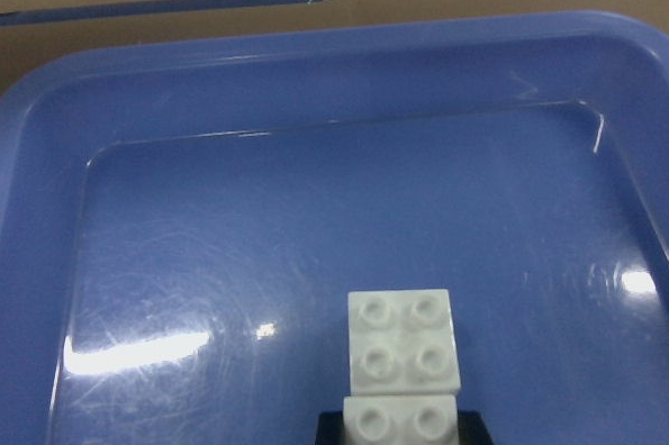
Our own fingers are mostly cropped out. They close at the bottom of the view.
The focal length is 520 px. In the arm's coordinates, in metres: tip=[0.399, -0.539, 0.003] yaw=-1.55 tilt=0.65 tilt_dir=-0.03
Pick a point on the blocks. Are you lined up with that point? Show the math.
Blocks: pixel (401, 425)
Where the gripper would land if lowered straight down: (399, 444)
Gap right in the picture ≈ -0.001 m
Gap up in the picture ≈ 0.002 m
Picture right, in the arm's axes = (cos(yaw), sin(yaw)) = (cos(-1.55), sin(-1.55)) = (0.021, -1.000)
Picture up, in the arm's axes = (-sin(yaw), cos(yaw)) = (1.000, 0.021)
Move = gap right × picture right + gap up × picture up = -0.001 × (0.021, -1.000) + 0.002 × (1.000, 0.021) = (0.002, 0.001) m
New position = tip + move = (0.399, -0.539) + (0.002, 0.001) = (0.401, -0.538) m
Distance to move = √(0.002² + 0.001²) = 0.002 m
Lined up (within 0.02 m)? 0.002 < 0.02, so yes
